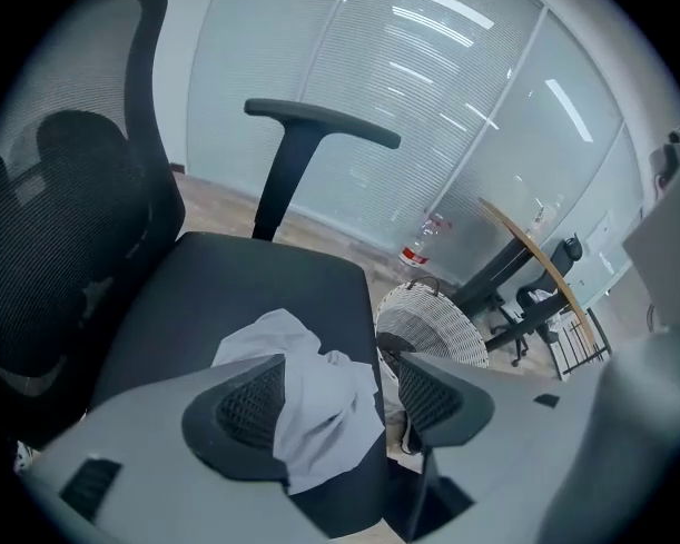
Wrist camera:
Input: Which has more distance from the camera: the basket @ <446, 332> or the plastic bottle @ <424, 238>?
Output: The plastic bottle.
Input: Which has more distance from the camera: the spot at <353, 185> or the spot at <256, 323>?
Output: The spot at <353, 185>.
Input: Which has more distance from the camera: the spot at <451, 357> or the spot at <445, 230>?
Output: The spot at <445, 230>.
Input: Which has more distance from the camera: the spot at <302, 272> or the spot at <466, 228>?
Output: The spot at <466, 228>.
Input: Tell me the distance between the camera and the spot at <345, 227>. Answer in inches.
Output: 53.4 inches.
